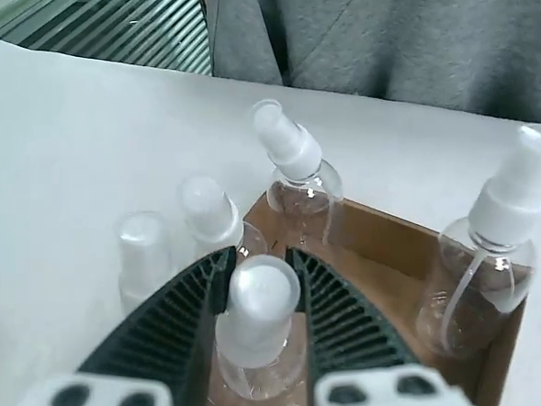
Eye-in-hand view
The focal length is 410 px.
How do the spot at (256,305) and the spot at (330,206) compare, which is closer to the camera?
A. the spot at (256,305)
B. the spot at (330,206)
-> A. the spot at (256,305)
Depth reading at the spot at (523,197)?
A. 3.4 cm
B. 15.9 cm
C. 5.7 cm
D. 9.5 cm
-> B. 15.9 cm
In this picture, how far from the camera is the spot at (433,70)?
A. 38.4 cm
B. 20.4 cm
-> A. 38.4 cm
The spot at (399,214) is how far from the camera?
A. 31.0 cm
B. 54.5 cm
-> A. 31.0 cm
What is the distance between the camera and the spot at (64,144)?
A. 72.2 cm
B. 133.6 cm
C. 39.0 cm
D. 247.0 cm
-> C. 39.0 cm
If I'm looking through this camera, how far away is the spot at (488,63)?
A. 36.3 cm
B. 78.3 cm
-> A. 36.3 cm
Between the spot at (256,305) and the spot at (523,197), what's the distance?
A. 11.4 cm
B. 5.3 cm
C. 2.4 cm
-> A. 11.4 cm
